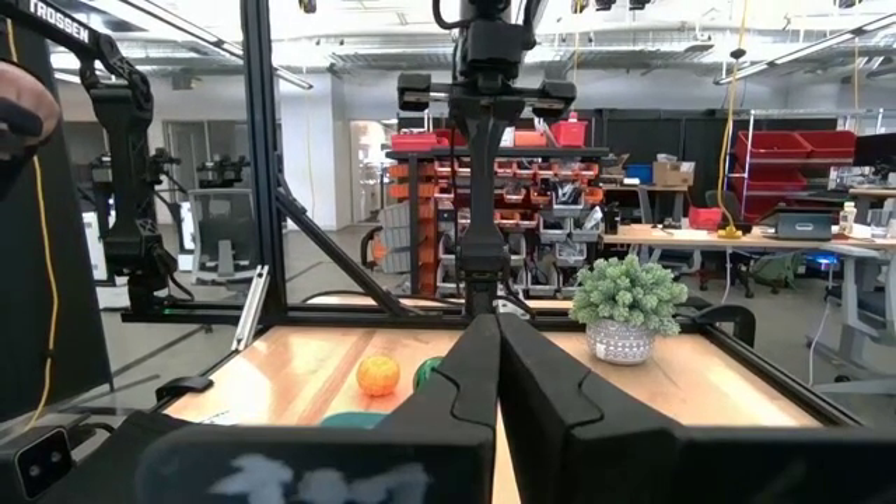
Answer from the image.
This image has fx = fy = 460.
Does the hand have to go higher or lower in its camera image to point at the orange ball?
Down.
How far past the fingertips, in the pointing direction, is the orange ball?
Approx. 34.8 centimetres.
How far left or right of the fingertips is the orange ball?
Left: 9.5 centimetres.
